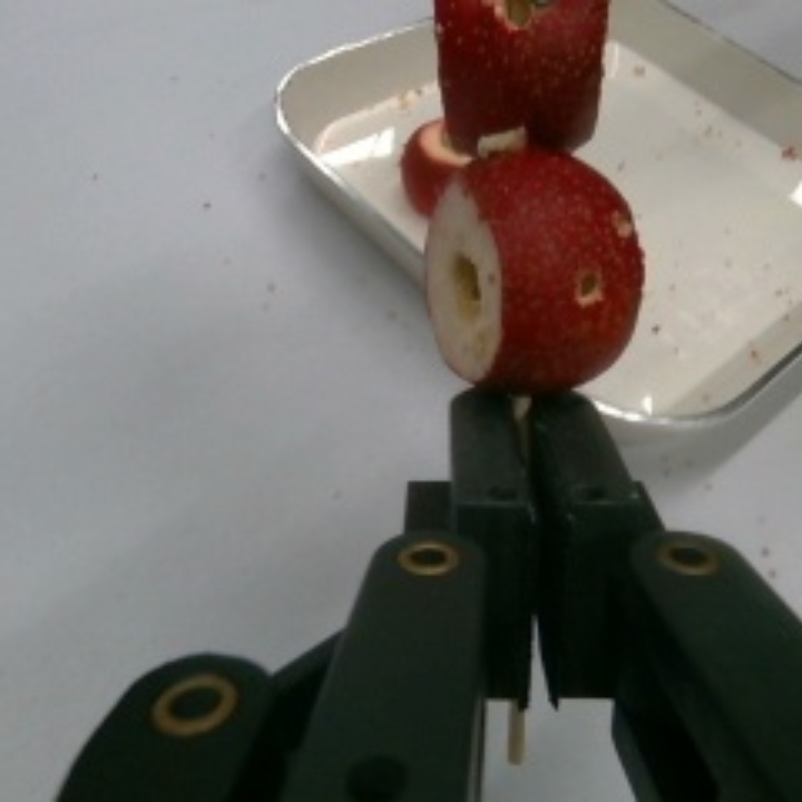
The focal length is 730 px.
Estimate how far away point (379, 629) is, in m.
0.061
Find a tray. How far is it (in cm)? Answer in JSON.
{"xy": [786, 205], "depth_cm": 21.8}
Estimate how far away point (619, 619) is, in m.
0.068
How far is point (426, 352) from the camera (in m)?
0.174
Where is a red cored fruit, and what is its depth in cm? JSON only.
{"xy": [532, 235], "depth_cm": 7.3}
